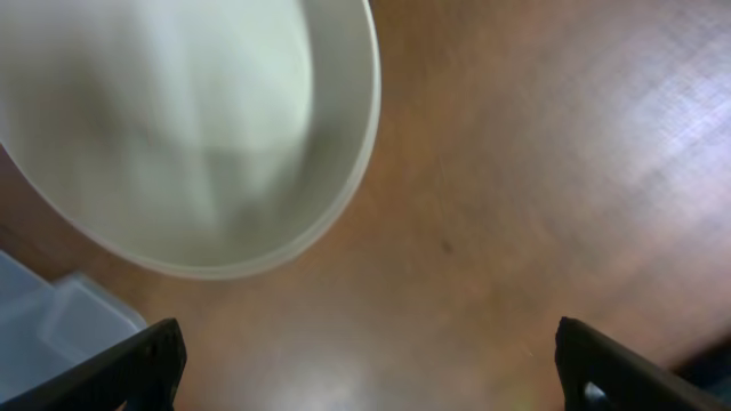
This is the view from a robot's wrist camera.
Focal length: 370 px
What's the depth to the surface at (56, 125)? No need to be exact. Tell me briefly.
It's 21 cm away.
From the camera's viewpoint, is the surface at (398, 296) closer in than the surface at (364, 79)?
No
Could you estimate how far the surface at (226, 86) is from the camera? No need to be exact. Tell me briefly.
Around 22 cm.
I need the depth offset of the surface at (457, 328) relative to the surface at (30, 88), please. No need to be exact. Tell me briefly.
Around 6 cm deeper.
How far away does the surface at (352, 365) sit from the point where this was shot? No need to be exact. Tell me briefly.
That's 28 cm.
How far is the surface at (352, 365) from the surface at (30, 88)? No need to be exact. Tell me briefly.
Around 26 cm, point to point.
